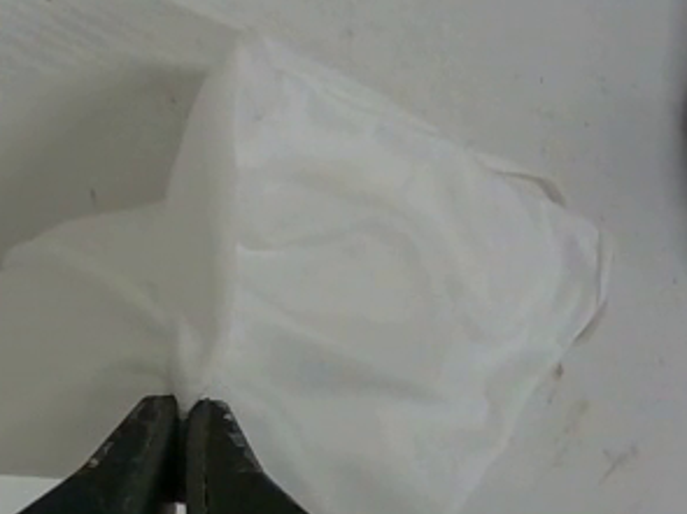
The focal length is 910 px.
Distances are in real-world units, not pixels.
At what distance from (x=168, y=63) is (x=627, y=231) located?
36.0cm

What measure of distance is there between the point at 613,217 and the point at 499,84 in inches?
5.23

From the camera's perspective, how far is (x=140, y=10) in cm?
31.2

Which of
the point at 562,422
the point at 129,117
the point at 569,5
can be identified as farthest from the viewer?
the point at 569,5

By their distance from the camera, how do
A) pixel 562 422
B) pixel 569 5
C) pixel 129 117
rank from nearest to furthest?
pixel 129 117
pixel 562 422
pixel 569 5

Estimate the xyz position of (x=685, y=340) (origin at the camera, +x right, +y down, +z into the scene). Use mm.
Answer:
(225, 57, 640)

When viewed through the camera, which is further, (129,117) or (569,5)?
(569,5)

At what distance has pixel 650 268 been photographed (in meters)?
0.607

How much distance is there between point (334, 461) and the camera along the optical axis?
0.356 m

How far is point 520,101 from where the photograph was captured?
0.504 m

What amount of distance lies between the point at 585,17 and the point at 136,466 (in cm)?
52.2

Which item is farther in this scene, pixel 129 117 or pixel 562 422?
pixel 562 422

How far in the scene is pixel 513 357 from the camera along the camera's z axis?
449mm

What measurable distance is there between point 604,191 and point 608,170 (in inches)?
0.64

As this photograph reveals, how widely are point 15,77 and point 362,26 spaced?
7.00 inches

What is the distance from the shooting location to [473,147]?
0.464m

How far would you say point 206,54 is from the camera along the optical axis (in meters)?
0.334

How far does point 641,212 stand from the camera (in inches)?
23.89

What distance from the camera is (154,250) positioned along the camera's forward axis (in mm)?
303

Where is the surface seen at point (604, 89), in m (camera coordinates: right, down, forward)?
(0.155, -0.100, 0.583)

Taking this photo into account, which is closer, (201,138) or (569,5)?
(201,138)

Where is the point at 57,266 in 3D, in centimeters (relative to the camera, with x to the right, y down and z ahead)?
(-8.9, 0.3, 27.3)

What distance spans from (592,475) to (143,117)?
1.128ft
